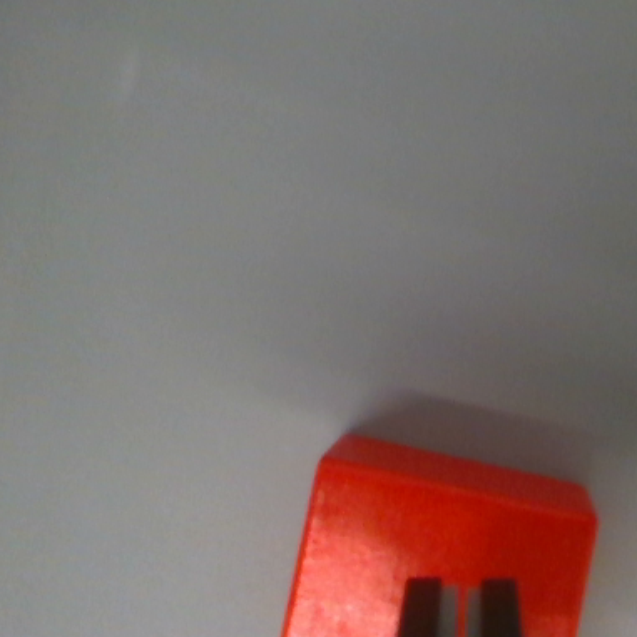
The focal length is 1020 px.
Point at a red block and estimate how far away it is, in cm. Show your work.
Pixel: (400, 514)
Edge pixels: (303, 542), (581, 601)
Apparent span = √((581 - 303)² + (601 - 542)²) = 284 px
True span ≈ 4.4 cm
Distance = focal length · true span / apparent span = 1020 · 4.4 / 284 = 15.8 cm
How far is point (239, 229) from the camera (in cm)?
17.7
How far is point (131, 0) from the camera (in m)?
0.177
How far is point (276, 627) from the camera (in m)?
0.179
